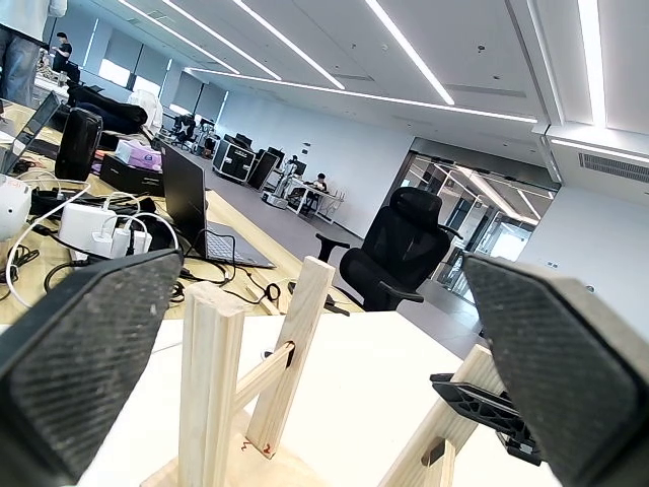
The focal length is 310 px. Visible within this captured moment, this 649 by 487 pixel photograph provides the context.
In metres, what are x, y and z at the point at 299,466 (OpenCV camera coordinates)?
(-0.027, 0.255, 0.364)

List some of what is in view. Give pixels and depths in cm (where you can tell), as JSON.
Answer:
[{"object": "black office chair", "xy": [402, 254]}, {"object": "open black laptop", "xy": [194, 209], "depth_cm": 79.9}]

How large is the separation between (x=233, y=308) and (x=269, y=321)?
1.649 feet

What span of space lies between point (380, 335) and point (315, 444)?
45.6 cm

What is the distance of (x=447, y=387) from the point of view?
0.925 ft

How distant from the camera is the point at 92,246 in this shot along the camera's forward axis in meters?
0.534

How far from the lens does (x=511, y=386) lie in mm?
69

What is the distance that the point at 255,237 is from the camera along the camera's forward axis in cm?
120.2

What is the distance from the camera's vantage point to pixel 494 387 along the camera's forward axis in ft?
0.941

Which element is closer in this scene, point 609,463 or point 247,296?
point 609,463

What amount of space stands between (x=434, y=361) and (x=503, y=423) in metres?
0.598

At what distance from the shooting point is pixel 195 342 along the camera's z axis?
151mm

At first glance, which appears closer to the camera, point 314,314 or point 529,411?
point 529,411

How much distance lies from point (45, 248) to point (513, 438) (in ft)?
2.431

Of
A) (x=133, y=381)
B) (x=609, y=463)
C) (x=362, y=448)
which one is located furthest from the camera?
(x=362, y=448)

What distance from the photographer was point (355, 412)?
504mm

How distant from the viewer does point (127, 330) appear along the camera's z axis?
68 millimetres

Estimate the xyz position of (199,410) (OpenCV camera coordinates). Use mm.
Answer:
(-61, 79, 152)
